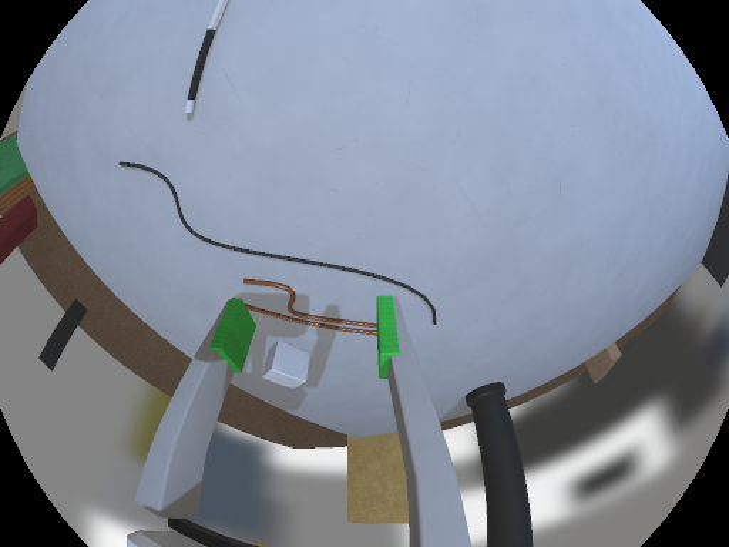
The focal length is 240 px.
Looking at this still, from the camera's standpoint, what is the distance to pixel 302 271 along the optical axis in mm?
209

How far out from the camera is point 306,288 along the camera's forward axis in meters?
0.222

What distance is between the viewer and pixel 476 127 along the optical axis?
0.434 feet

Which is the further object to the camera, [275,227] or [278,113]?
[275,227]

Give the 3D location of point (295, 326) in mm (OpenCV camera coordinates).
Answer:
(-78, 60, 260)

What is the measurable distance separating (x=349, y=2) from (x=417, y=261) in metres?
0.206

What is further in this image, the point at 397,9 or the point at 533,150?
the point at 533,150

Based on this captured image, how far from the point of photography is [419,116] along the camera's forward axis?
130 millimetres

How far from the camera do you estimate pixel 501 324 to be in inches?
10.67

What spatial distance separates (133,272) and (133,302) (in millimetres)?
76

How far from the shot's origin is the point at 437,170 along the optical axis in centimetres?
15.4

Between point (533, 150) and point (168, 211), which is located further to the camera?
point (168, 211)

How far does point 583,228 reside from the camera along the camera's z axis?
0.180 meters

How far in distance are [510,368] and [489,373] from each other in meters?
0.045

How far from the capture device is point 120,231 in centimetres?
16.6

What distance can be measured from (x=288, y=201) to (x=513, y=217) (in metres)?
0.184

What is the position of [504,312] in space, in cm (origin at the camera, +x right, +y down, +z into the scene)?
(17.0, 4.7, 25.7)

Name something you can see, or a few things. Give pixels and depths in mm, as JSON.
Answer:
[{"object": "pencil", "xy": [204, 56], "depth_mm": 86}, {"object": "block", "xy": [286, 365], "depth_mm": 259}]
